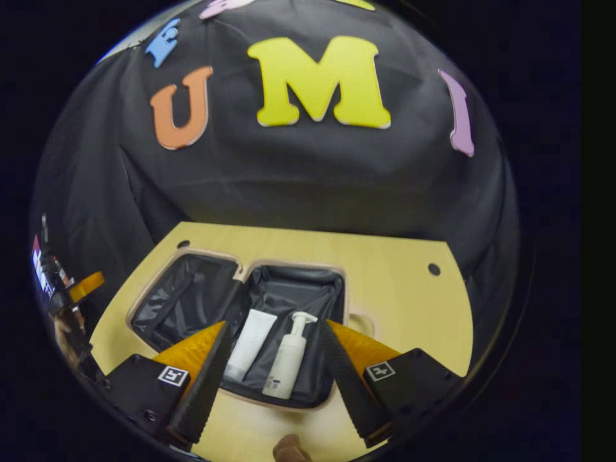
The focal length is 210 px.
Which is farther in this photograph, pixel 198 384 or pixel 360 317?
pixel 360 317

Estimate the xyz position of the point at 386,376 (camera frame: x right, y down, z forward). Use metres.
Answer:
(0.037, 0.066, 0.063)

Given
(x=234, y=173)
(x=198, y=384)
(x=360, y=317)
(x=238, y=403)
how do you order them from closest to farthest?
(x=198, y=384) < (x=238, y=403) < (x=360, y=317) < (x=234, y=173)

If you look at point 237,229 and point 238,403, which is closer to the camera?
point 238,403

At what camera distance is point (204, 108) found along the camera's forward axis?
464 mm

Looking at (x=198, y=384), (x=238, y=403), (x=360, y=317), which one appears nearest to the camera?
(x=198, y=384)

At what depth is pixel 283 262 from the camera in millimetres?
487

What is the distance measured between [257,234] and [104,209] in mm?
672

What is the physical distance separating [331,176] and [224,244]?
1.339 ft

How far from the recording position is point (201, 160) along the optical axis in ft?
1.905

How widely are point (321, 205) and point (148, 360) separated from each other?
637 millimetres

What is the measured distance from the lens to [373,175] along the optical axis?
58.0cm

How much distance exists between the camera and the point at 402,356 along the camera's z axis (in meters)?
0.076

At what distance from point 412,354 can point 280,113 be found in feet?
1.976

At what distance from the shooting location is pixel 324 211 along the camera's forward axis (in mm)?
675

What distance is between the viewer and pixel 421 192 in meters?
0.587

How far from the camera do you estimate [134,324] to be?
0.318 meters

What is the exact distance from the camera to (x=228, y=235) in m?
0.677

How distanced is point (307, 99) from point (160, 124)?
18.77 inches

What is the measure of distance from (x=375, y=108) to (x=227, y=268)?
0.631 meters

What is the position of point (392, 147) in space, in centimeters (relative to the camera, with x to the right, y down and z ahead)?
(24.3, -26.5, 51.5)

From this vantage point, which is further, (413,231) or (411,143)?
(413,231)

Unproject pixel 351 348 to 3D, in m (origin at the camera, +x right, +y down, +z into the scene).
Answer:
(0.028, 0.072, 0.100)
